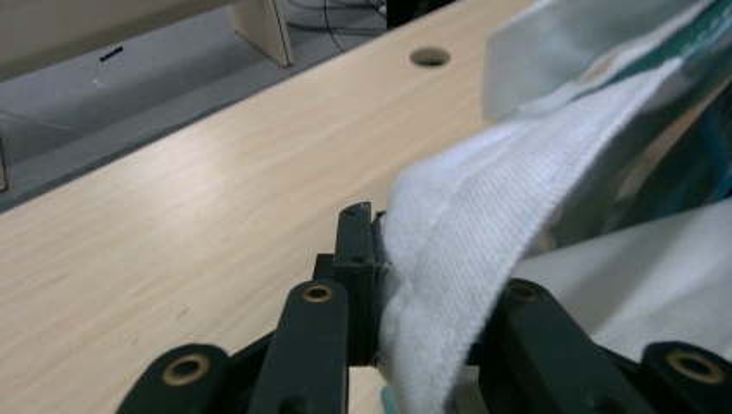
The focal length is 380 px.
From the lens, the spot at pixel column 125, row 218 is about 12.8 inches away.
In this image, the depth of the spot at pixel column 173, row 292 is roughly 10.9 inches.
The real-world distance between the spot at pixel column 95, row 204 and the spot at pixel column 125, row 30 is approximately 51.1 inches.
Looking at the spot at pixel column 95, row 204 and the spot at pixel column 340, row 338, what sits nearer the lens is the spot at pixel column 340, row 338.
Looking at the spot at pixel column 78, row 261 and the spot at pixel column 125, row 30, the one further back is the spot at pixel column 125, row 30.
A straight line from the spot at pixel column 125, row 218 to the spot at pixel column 30, row 23 would be 51.1 inches long.
Relative to the camera, the spot at pixel column 30, row 23 sits at a depth of 45.2 inches.
The distance separating the spot at pixel column 340, row 338 and the spot at pixel column 173, row 292 is roughly 10.2 inches.
